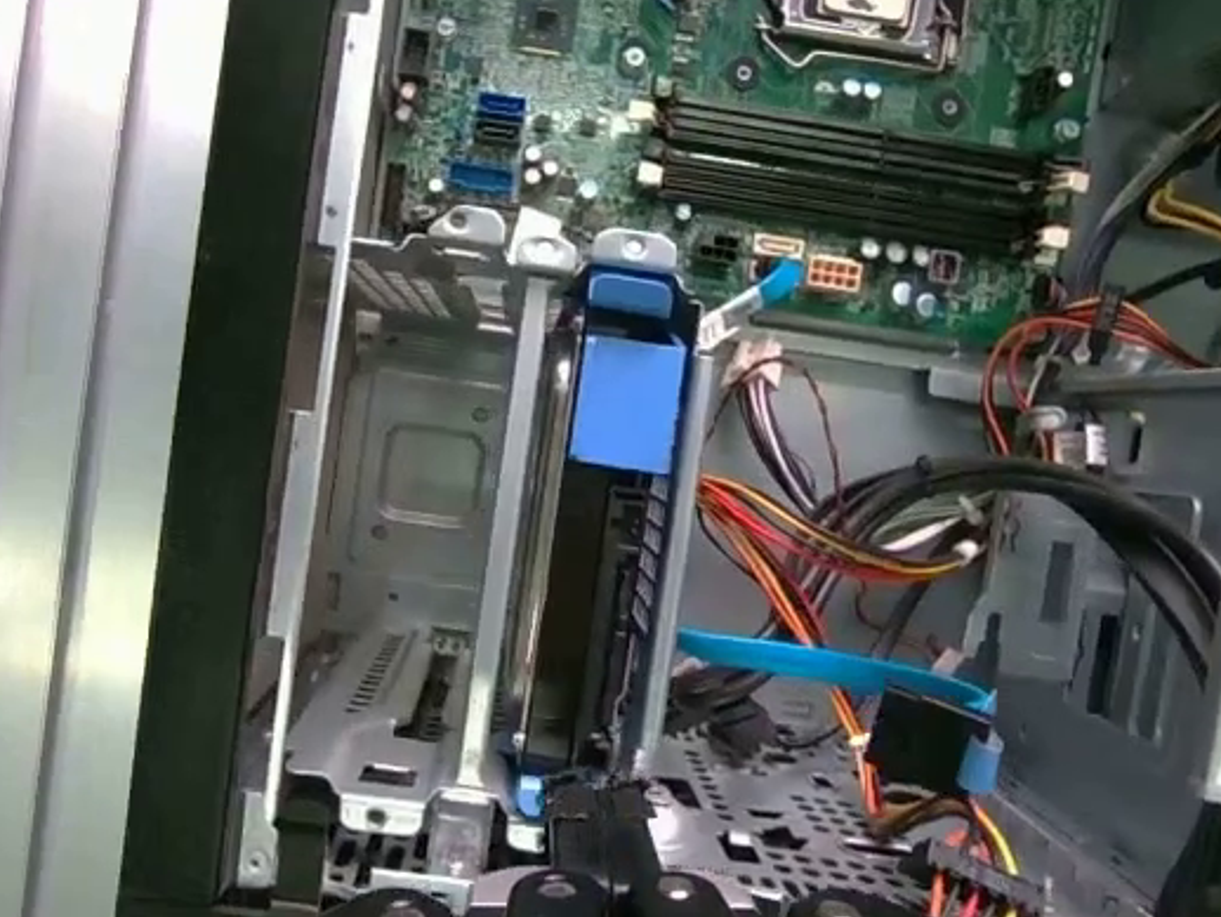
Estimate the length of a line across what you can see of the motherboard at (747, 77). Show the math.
Physical span ≈ 24.4 cm
Edges: (402, 32), (1082, 122)
Span in the image = √((1082 − 402)² + (122 − 32)²) = 686 px
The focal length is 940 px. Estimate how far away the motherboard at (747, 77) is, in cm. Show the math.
Distance = focal length × physical span ÷ span in the image = 940 × 24.4 ÷ 686 = 33.4 cm
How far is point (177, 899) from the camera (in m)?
0.178
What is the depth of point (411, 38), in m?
0.318
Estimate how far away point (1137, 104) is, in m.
0.336
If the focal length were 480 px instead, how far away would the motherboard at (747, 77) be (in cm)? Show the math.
Distance = focal length × physical span ÷ span in the image = 480 × 24.4 ÷ 686 = 17.1 cm
